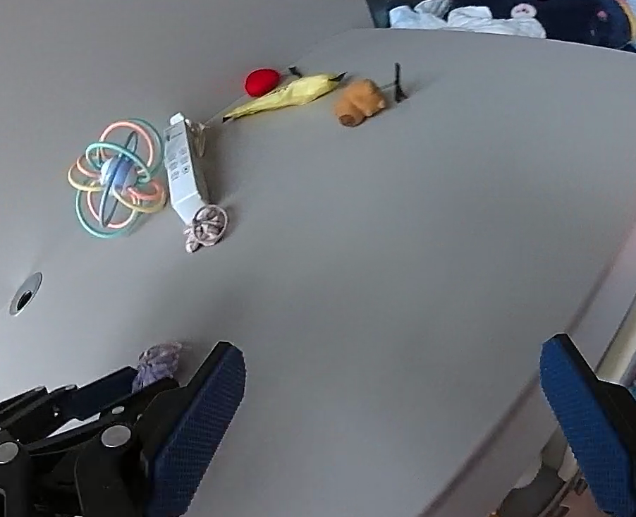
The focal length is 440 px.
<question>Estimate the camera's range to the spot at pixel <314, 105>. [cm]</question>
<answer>Its depth is about 44.4 centimetres.</answer>
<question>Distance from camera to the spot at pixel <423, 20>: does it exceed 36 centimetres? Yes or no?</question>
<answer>yes</answer>
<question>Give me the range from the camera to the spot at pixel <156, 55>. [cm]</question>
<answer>The camera is 47.5 centimetres from the spot at pixel <156, 55>.</answer>
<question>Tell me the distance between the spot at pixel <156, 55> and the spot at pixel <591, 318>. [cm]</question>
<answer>About 53.2 centimetres, straight-line.</answer>
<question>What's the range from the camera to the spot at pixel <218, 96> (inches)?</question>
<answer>Approximately 21.5 inches.</answer>
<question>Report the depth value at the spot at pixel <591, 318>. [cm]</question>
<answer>It's about 19.3 centimetres away.</answer>
